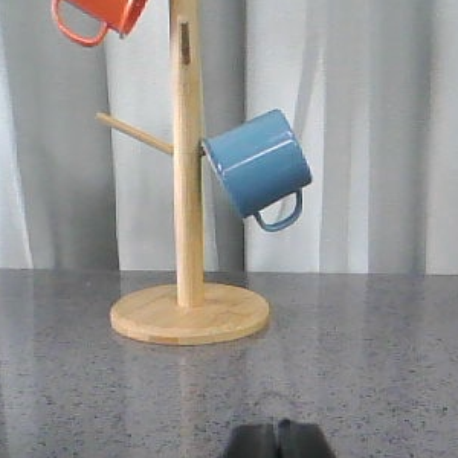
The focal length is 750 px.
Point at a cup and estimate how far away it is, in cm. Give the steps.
Pixel: (258, 162)
Endpoints: (228, 192), (303, 154)
Apparent size = √((303 − 228)² + (192 − 154)²) = 84 px
Actual size ≈ 6.5 cm
Depth = focal length × actual size ÷ apparent size = 750 × 6.5 ÷ 84 = 58.0 cm
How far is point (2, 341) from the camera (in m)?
0.576
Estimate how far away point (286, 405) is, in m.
0.474
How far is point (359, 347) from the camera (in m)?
0.570
